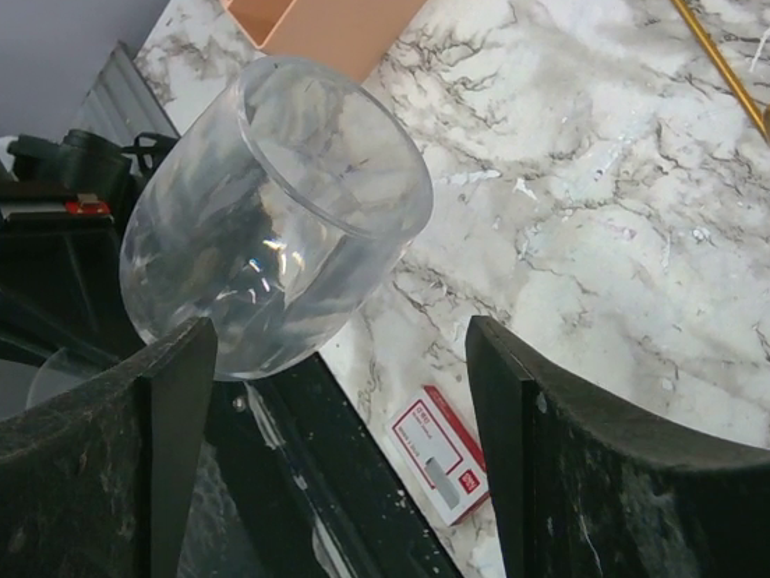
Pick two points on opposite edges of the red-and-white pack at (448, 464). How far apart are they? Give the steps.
True span ~ 6.5 cm
Edge pixels: (410, 404), (476, 508)
Span in the image = sqrt((476 - 410)**2 + (508 - 404)**2) = 123 px
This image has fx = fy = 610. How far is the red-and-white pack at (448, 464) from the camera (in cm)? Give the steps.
Depth = focal length * true span / span in the image = 610 * 6.5 / 123 = 32.2 cm
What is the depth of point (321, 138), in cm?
14.7
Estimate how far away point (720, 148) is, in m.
0.29
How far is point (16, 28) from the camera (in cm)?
64.5
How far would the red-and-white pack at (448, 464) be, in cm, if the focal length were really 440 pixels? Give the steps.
Depth = focal length * true span / span in the image = 440 * 6.5 / 123 = 23.3 cm
